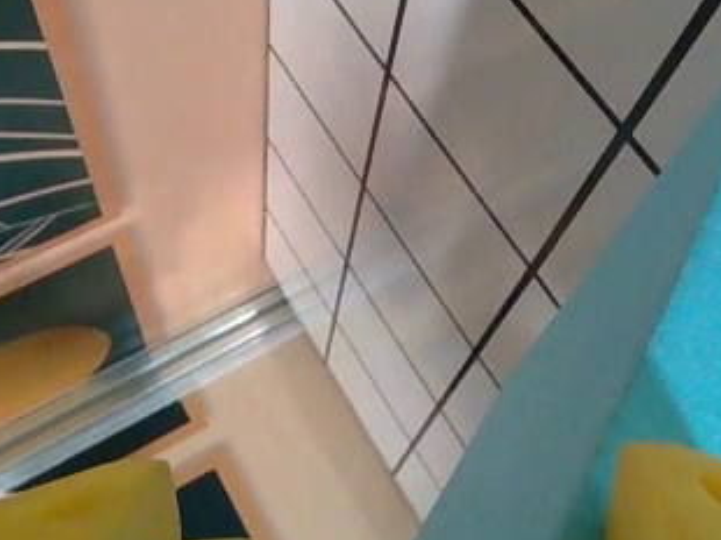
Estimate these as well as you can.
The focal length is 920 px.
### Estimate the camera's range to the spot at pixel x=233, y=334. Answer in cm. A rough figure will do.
It's about 83 cm away.

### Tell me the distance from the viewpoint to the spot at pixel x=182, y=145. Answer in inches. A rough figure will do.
21 in from the camera.

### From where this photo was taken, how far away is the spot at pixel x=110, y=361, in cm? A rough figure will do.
I'd say 78 cm.

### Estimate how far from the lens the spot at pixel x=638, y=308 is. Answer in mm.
Roughly 128 mm.

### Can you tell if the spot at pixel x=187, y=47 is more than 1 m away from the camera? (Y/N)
N

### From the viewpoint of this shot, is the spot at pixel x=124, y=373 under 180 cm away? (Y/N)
Y

